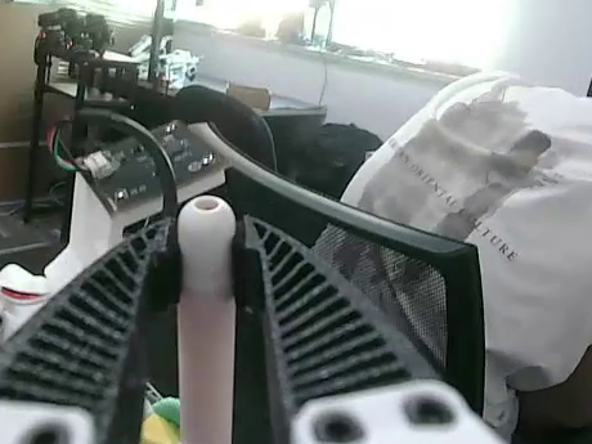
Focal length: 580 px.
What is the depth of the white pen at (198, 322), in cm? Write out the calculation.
Actual size ≈ 1.3 cm
Endpoints: (178, 322), (234, 322)
Apparent size = 234 − 178 = 56 px
Distance from the camera = focal length × actual size ÷ apparent size = 580 × 1.3 ÷ 56 = 13.5 cm
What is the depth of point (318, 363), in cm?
8.5
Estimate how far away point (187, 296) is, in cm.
13.0
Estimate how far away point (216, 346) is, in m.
0.135
